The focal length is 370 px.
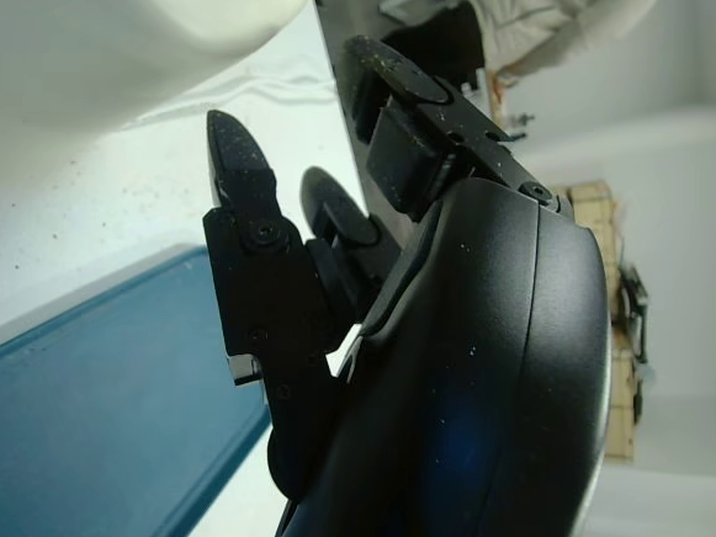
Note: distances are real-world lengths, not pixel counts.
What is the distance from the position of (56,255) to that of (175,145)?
0.379 ft

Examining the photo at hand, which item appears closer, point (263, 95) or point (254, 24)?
point (254, 24)

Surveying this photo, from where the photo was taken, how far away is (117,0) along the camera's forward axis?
7.9cm

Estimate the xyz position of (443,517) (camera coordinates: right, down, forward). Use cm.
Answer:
(1.1, 3.4, 5.1)

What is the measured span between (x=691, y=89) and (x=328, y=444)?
4.189 metres

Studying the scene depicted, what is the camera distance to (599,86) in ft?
10.434

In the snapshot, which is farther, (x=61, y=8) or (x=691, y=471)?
(x=691, y=471)

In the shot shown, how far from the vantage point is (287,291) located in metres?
0.079

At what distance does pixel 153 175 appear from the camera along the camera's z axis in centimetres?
24.9

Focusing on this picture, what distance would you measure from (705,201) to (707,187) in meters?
0.101

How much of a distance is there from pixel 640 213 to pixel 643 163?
1.289 ft

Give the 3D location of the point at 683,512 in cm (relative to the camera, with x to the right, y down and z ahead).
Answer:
(234.3, 176.2, 267.2)

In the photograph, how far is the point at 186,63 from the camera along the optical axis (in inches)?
3.99

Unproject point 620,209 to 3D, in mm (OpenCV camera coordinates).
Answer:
(2124, -475, 3060)

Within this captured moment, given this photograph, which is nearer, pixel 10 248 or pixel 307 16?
pixel 10 248

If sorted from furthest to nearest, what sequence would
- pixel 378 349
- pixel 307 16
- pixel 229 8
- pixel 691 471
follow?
1. pixel 691 471
2. pixel 307 16
3. pixel 229 8
4. pixel 378 349

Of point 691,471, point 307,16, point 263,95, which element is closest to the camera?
point 263,95

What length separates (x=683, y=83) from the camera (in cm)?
295.8

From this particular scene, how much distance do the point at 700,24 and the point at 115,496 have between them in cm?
429.0

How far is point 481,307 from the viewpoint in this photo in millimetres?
61

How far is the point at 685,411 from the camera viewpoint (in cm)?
317.7

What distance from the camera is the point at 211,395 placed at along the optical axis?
27.8cm

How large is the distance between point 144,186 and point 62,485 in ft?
0.588
